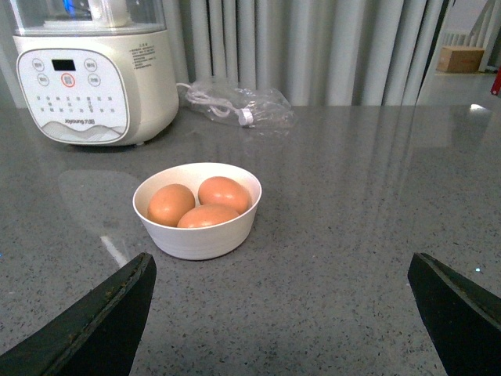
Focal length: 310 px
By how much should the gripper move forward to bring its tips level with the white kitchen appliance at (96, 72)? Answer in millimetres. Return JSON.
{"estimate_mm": 357}
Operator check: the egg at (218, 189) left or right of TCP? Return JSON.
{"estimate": "left"}
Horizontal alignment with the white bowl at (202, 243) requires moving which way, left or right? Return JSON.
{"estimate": "left"}
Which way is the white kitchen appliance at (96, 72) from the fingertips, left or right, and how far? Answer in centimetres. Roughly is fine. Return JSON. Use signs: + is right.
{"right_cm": -21}
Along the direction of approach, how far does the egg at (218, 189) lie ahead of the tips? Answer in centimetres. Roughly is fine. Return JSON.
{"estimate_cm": 19}
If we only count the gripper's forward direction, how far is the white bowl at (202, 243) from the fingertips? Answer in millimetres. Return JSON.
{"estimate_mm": 122}
